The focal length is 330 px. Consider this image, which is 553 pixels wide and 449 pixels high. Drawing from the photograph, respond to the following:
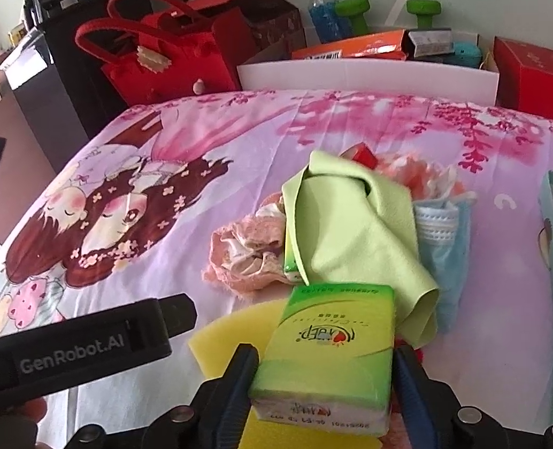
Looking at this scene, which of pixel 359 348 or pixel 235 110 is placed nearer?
pixel 359 348

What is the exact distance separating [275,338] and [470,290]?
5.36 inches

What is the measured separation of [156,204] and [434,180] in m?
0.25

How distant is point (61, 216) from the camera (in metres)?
0.34

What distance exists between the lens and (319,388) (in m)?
0.09

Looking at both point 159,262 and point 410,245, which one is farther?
point 159,262

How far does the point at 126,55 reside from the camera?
521 millimetres

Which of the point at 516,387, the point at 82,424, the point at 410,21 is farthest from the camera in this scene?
the point at 410,21

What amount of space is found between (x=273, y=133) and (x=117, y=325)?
1.011 ft

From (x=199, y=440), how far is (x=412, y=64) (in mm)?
468

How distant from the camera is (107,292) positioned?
0.805 ft

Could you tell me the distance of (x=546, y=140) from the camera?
272mm

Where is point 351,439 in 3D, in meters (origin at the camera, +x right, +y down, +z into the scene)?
(0.028, 0.087, 0.111)

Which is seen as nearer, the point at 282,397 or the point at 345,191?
the point at 282,397

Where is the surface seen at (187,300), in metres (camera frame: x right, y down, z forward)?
(-0.045, 0.037, 0.157)

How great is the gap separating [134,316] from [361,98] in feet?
1.28

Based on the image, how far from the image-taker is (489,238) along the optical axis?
0.20 m

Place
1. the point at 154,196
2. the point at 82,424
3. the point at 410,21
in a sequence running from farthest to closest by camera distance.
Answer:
1. the point at 410,21
2. the point at 154,196
3. the point at 82,424

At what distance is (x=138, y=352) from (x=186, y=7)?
55.4cm

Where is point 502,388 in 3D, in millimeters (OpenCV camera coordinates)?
(118, 85, 128)

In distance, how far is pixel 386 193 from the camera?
14.3cm

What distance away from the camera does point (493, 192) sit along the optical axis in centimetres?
23.2

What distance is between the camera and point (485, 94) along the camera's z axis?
0.36 metres
